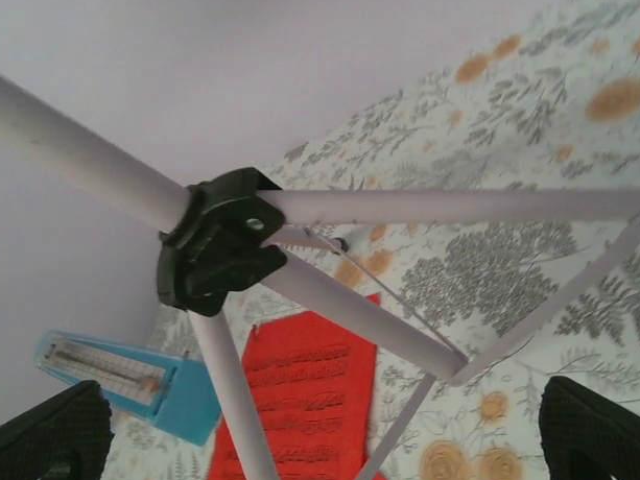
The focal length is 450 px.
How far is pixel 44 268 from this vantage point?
746 mm

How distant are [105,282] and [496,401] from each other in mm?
722

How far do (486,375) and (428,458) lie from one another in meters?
0.07

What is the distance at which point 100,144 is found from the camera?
0.484 ft

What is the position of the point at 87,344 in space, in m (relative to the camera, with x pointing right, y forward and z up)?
(-0.249, 0.475, -0.113)

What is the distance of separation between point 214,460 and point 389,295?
25.7cm

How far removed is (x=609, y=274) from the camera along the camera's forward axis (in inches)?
11.33

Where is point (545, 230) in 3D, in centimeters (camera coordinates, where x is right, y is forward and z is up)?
(17.0, 33.7, 0.7)

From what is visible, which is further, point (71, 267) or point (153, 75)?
point (71, 267)

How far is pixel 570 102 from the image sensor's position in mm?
376

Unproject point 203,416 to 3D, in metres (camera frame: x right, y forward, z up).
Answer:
(-0.136, 0.516, -0.206)

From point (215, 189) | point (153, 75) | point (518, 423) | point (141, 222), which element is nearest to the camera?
point (215, 189)

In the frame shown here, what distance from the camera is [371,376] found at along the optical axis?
386 mm

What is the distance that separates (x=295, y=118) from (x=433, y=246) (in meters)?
0.35

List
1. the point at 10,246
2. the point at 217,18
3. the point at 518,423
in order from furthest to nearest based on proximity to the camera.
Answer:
the point at 10,246
the point at 217,18
the point at 518,423

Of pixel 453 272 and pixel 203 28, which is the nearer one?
pixel 453 272

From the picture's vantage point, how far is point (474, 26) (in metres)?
0.49

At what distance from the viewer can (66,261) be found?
0.77 meters

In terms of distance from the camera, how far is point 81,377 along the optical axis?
0.46m

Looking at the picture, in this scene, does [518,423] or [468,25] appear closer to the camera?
[518,423]

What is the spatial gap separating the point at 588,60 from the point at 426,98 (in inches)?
7.06

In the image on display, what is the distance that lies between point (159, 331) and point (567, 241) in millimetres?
659

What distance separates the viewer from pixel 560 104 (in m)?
0.38
